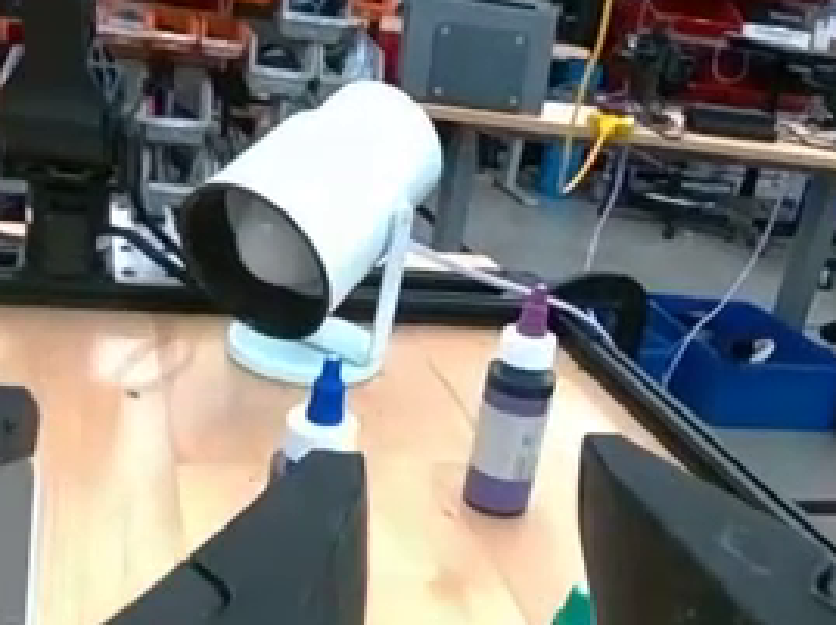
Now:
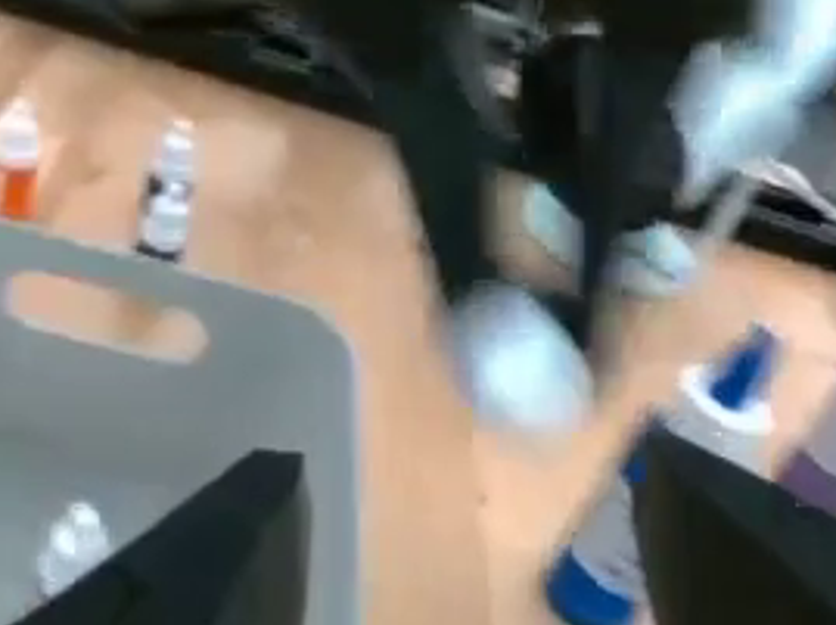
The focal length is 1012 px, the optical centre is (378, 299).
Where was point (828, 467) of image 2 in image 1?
[488, 472]
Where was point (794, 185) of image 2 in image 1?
[452, 266]
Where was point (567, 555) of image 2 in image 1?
hidden
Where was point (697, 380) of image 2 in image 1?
[299, 414]
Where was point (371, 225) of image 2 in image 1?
[84, 387]
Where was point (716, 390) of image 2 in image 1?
[309, 415]
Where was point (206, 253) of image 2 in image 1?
out of view
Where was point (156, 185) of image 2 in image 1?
out of view
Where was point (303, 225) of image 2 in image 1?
hidden
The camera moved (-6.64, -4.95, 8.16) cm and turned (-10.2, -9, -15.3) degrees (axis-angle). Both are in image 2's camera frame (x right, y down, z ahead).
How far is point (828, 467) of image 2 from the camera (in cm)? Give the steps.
Match in image 1: (488, 472)
Lens distortion: small
With the camera's turn undone = (488, 472) rotated by (10.2, 9, 15.3) degrees = (621, 338)
Disparity in x = 621 - 828 = -207 px
Pixels from centre = 621 - 378 = 243 px
Depth = (focal length · move right - pixels from centre · move ahead) / disparity = (1012 · (-6.64) - 243 · 8.16) / (-207) = (-6719.68 - 1982.88) / (-207) = -8702.56 / (-207) = 42.0 cm
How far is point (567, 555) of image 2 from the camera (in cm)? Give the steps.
Match in image 1: hidden, so can't triangulate
Estimated depth ≈ 33.0 cm
